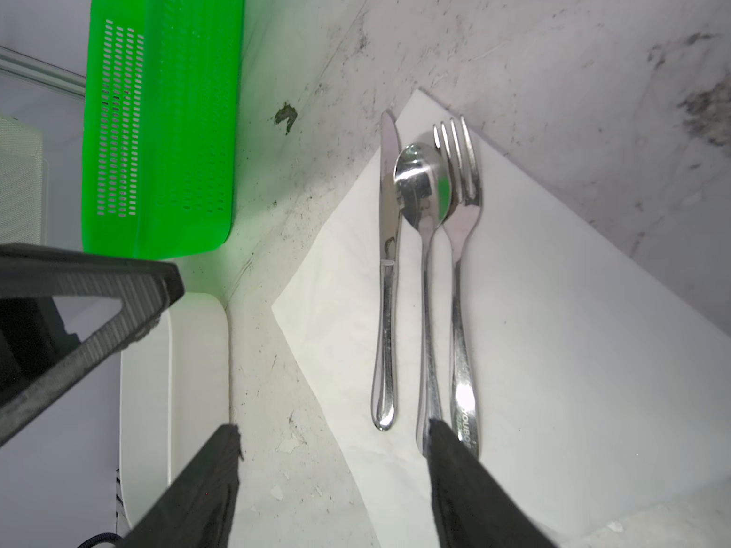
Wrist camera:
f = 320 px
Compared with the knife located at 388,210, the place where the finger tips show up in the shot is lower.
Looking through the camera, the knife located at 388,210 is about 8 in away.
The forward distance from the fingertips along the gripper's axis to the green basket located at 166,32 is 10 in.
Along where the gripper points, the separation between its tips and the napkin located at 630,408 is 1 in.
